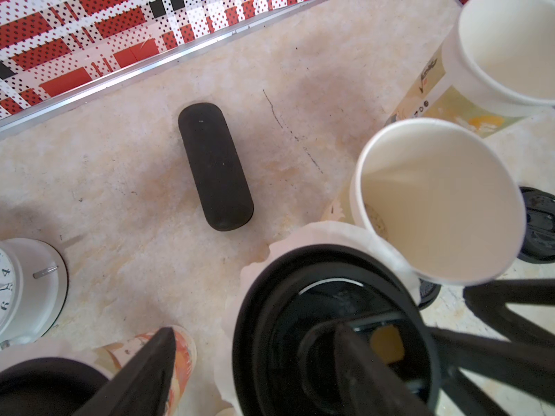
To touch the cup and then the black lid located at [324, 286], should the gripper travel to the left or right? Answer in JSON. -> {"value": "left"}
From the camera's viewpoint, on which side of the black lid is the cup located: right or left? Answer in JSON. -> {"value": "right"}
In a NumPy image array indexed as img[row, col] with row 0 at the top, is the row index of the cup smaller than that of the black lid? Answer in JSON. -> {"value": "yes"}
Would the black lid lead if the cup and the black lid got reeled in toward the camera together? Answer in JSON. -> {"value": "yes"}
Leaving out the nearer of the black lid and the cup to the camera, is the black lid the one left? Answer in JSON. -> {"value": "no"}
